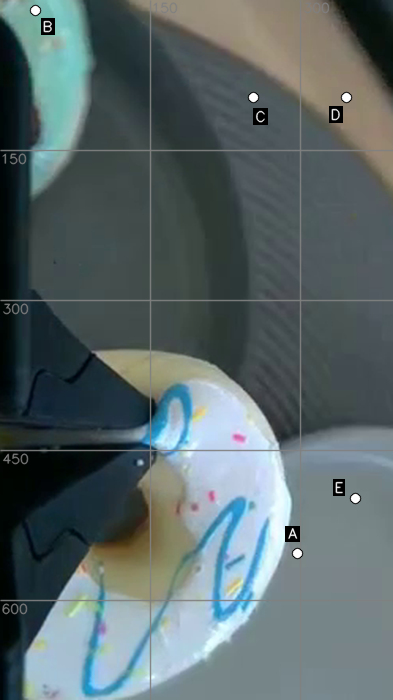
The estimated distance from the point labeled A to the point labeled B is 17.6 centimeters.
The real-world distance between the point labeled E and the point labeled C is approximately 14.7 centimeters.
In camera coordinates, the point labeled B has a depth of 11.2 centimeters.
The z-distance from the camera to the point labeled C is 17.3 centimeters.
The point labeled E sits 18.9 centimeters from the camera.
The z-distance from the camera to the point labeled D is 18.9 centimeters.
